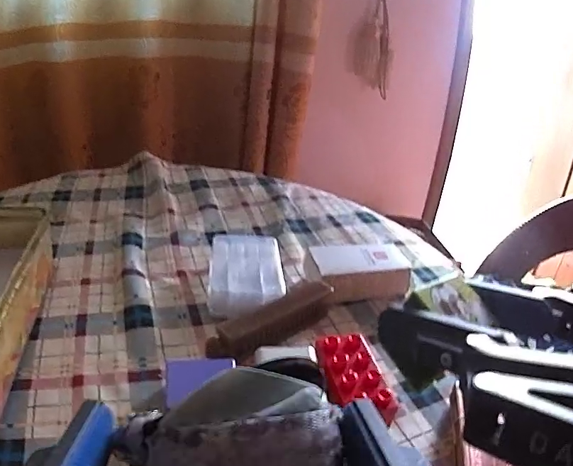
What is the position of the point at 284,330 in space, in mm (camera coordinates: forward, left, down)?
(280, 1, 63)

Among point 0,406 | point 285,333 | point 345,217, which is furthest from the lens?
point 345,217

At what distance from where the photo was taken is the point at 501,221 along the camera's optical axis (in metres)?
1.583

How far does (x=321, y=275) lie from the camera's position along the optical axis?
321 millimetres

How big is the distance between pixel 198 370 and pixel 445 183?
1.126m

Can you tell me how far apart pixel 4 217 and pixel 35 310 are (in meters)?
0.097

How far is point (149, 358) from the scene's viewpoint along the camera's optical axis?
25.3cm

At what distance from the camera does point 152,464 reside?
0.283ft

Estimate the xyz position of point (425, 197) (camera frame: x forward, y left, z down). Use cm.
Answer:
(120.5, -40.1, -10.9)

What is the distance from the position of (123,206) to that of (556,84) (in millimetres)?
1781

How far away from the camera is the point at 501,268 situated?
1.895 ft

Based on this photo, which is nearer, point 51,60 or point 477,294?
point 477,294

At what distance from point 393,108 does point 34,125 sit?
0.790 meters

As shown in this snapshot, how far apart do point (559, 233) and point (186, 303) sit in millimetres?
576

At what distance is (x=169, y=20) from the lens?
0.663m

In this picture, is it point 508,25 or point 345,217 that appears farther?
point 508,25

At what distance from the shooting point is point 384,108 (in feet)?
3.292

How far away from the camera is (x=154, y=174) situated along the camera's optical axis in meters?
0.475

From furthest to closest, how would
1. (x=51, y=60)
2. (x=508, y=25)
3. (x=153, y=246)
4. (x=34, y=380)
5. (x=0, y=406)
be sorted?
(x=508, y=25), (x=51, y=60), (x=153, y=246), (x=34, y=380), (x=0, y=406)

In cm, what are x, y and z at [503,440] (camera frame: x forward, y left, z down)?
(8.9, -5.6, 4.8)

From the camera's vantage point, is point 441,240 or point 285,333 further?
point 441,240

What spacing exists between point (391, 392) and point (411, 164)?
97.6 centimetres

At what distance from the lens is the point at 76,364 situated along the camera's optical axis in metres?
0.237
